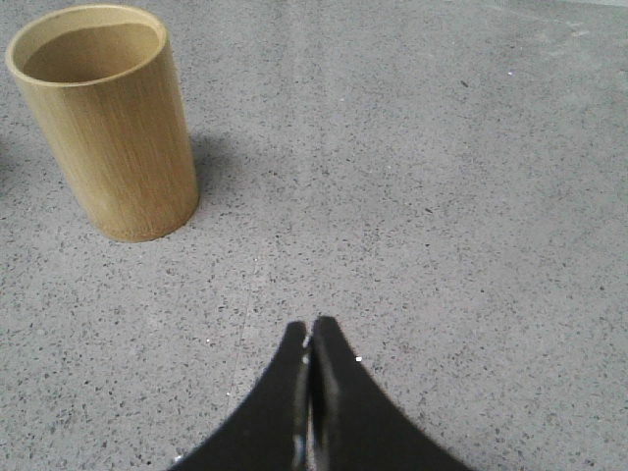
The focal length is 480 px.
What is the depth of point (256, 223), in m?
0.350
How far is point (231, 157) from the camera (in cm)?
39.3
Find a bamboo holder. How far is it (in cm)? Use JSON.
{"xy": [92, 66], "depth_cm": 30.2}
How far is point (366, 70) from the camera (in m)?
0.480
